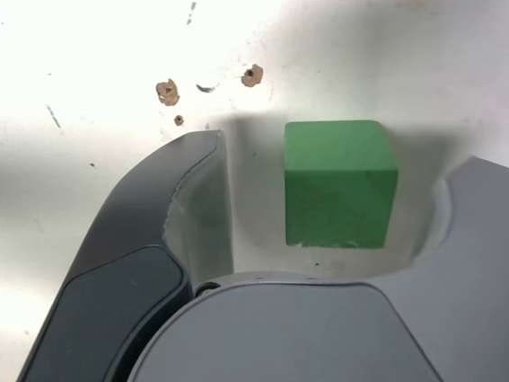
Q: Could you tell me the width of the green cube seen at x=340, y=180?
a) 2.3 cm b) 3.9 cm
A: b
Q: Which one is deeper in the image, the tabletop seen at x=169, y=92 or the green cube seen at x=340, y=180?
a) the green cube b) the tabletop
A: b
